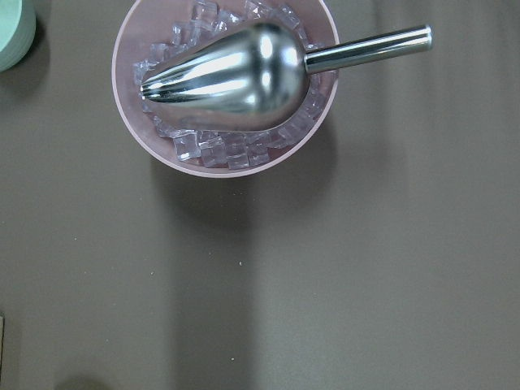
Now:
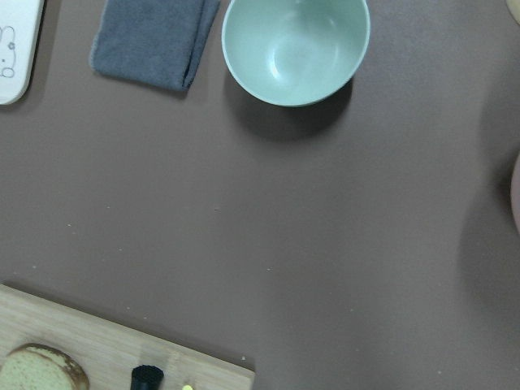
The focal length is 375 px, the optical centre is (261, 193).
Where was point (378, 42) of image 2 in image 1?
[63, 13]
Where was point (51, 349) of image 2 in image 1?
out of view
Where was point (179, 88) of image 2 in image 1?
out of view
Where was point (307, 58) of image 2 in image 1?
[7, 35]
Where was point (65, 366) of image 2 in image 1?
out of view
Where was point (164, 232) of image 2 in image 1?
out of view
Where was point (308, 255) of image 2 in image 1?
[34, 201]
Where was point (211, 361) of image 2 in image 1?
out of view
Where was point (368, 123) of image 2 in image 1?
[65, 78]
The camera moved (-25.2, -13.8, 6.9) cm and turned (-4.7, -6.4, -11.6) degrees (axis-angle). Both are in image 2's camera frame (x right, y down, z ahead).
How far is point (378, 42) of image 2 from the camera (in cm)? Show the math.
In image 1: (63, 13)
Lens distortion: small
With the camera's turn undone = (63, 13) rotated by (4.7, 6.4, 11.6) degrees = (148, -50)
Shift in x = 148 - 378 = -230 px
Pixels from centre = 148 - 261 = -113 px
Depth = (focal length · move right - pixels from centre · move ahead) / shift = (375 · (-25.2) - (-113) · 6.9) / (-230) = (-9450 - (-779.7)) / (-230) = -8670.3 / (-230) = 37.7 cm
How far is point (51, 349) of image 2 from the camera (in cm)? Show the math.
In image 1: out of view, so can't triangulate
Depth by eye ≈ 41.6 cm
